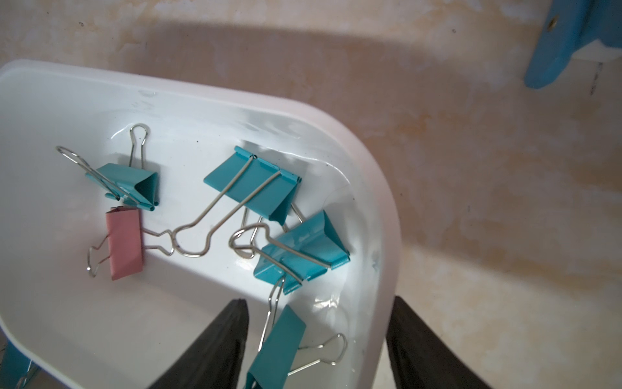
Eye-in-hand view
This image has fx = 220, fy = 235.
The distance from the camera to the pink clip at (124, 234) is 18 centimeters.
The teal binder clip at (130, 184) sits 17 centimeters from the camera.
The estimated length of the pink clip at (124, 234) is 6 centimeters.
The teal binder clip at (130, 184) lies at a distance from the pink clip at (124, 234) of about 4 centimeters.
